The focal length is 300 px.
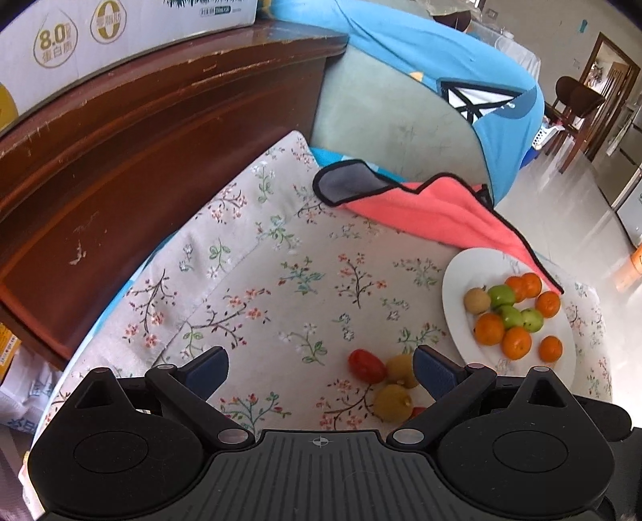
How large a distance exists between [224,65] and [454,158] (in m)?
0.331

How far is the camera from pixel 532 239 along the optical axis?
1009 millimetres

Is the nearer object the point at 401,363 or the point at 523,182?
the point at 401,363

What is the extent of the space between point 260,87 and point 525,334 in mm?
350

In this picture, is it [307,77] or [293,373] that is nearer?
[293,373]

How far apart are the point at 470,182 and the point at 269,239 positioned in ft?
0.983

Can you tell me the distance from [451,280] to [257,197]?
21.3 cm

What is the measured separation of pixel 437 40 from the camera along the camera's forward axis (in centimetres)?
26.9

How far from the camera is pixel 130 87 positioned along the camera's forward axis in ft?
0.370

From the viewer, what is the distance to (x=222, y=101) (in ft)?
0.682

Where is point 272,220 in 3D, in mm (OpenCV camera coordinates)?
(-51, -59, 302)

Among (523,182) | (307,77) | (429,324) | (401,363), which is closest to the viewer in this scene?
(401,363)

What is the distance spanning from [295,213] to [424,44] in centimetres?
28.1

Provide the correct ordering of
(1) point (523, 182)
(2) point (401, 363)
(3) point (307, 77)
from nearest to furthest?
(2) point (401, 363)
(3) point (307, 77)
(1) point (523, 182)

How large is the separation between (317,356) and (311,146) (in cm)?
36.4

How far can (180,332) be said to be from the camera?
219 millimetres

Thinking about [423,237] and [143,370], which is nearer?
[143,370]

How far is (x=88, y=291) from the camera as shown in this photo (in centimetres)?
16.9

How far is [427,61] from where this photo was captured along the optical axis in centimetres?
29.3

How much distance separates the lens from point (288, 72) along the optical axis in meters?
0.269

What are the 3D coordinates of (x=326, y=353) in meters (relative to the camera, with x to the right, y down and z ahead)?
(0.003, 0.059, 0.230)

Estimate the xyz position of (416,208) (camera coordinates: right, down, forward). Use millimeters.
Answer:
(107, -79, 324)

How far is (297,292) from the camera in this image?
258 mm
